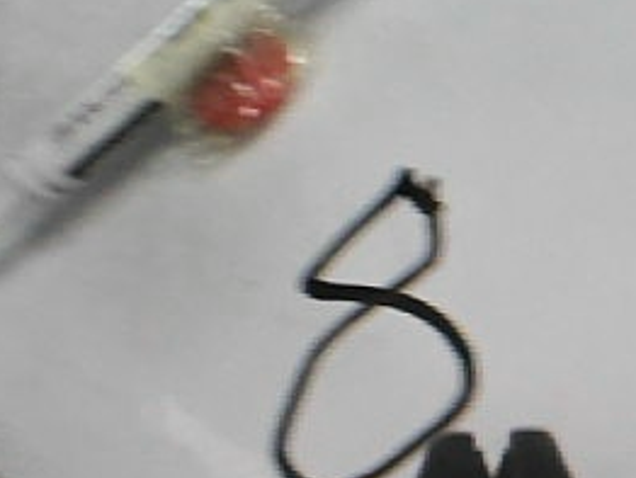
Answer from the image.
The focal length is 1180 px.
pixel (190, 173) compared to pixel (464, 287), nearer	Pixel (464, 287)
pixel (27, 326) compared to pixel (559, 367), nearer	Pixel (559, 367)
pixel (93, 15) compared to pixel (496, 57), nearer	Pixel (496, 57)
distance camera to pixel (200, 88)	31 cm
